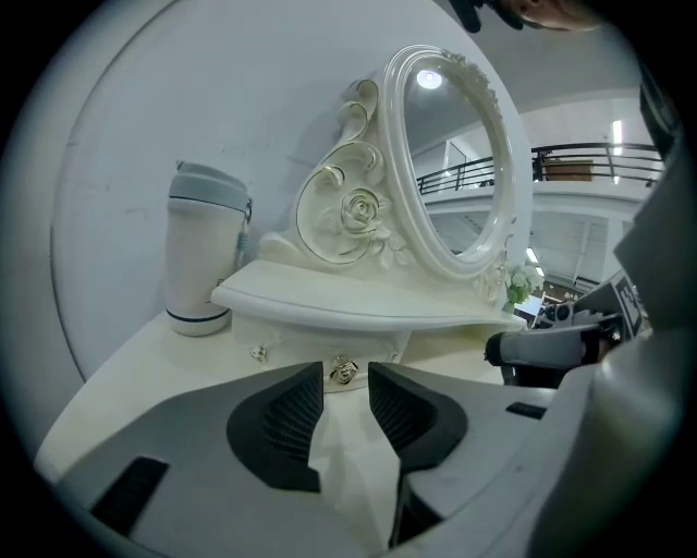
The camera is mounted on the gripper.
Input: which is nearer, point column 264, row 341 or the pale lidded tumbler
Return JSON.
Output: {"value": "point column 264, row 341"}
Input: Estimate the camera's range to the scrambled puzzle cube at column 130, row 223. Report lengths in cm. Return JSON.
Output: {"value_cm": null}
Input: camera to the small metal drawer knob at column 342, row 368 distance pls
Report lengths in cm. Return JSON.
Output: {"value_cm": 12.9}
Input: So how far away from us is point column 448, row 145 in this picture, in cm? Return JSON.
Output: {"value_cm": 327.8}
